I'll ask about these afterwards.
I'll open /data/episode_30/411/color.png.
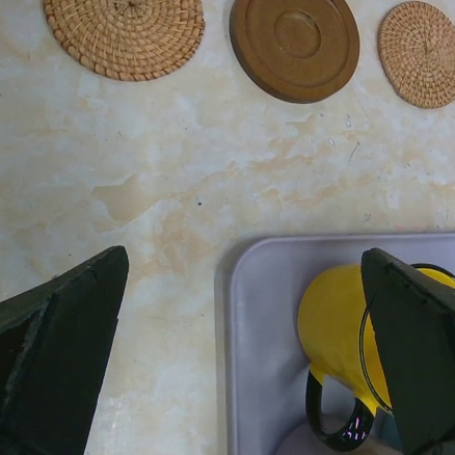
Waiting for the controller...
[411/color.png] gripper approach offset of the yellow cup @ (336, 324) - 1 inch
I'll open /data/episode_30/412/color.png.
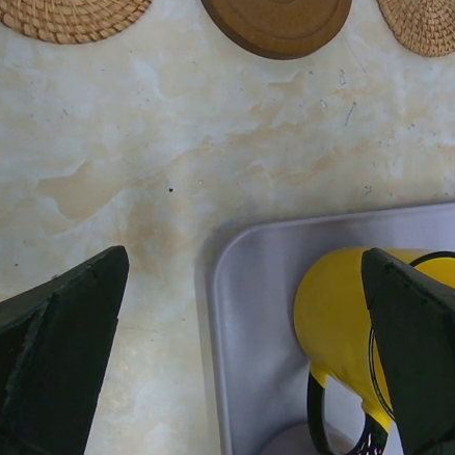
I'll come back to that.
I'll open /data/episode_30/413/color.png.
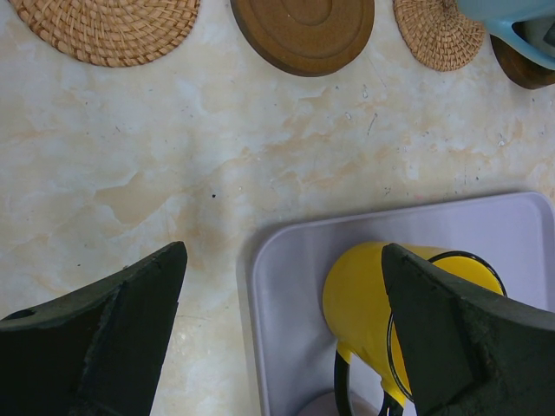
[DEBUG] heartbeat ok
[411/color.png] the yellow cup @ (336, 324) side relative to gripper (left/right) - right
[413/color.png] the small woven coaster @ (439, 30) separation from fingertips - 10 inches
